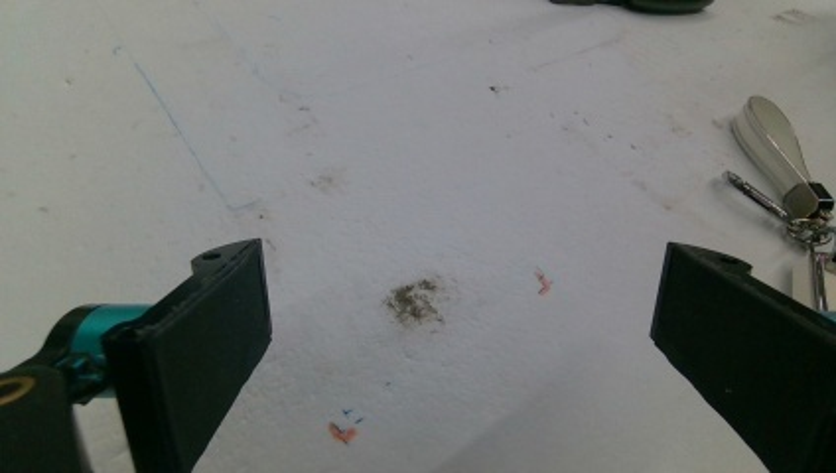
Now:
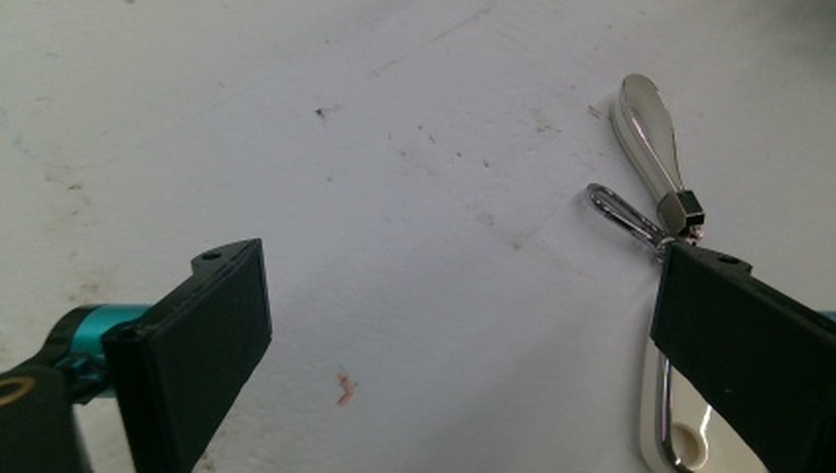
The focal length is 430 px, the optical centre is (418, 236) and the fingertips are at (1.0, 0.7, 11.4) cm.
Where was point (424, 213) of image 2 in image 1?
[588, 173]
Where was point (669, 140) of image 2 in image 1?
[794, 147]
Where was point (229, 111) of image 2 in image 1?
[419, 76]
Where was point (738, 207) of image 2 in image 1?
out of view
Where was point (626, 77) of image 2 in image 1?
[746, 100]
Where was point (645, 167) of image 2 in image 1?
[771, 166]
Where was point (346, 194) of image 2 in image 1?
[522, 149]
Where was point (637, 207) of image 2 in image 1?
[767, 195]
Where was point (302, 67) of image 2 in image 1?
[474, 56]
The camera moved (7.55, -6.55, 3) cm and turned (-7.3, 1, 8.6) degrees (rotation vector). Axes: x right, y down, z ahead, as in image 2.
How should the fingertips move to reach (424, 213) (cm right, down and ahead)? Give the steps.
In image 1: (588, 173)
Lens distortion: small
Without the rotation = (588, 173) rotated by (7.3, -1, -8.6) degrees = (569, 91)
Shift in x = 569 − 424 = 145 px
Pixels from centre = 569 − 418 = 151 px
Depth = (focal length × move right − pixels from centre × move ahead) / shift = (430 × 7.55 − 151 × 3) / 145 = (3246.5 − 453) / 145 = 2793.5 / 145 = 19.3 cm
Right of the camera = (x − centre x) × depth / focal length = (424 − 418) × 19.3 / 430 = 0.3 cm
Down from the camera = (y − centre y) × depth / focal length = (213 − 236) × 19.3 / 430 = -1.0 cm
Offset = (right, down, depth) − fingertips = (0.3, -1.0, 19.3) − (1.0, 0.7, 11.4) = (-0.7, -1.7, 7.9) cm
Is that point where the fingertips would close? no
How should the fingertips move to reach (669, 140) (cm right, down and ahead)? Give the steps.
In image 1: (794, 147)
Lens distortion: small
Without the rotation = (794, 147) rotated by (7.3, -1, -8.6) degrees = (775, 33)
Shift in y = 33 − 140 = -107 px
Pixels from centre = 33 − 236 = -203 px
Depth = (focal length × move down − pixels from centre × move ahead) / shift = (430 × (-6.55) − (-203) × 3) / (-107) = (-2816.5 − (-609)) / (-107) = -2207.5 / (-107) = 20.6 cm
Right of the camera = (x − centre x) × depth / focal length = (669 − 418) × 20.6 / 430 = 12.0 cm
Down from the camera = (y − centre y) × depth / focal length = (140 − 236) × 20.6 / 430 = -4.6 cm
Offset = (right, down, depth) − fingertips = (12.0, -4.6, 20.6) − (1.0, 0.7, 11.4) = (11.0, -5.3, 9.2) cm
Is that point where the fingertips would close? no
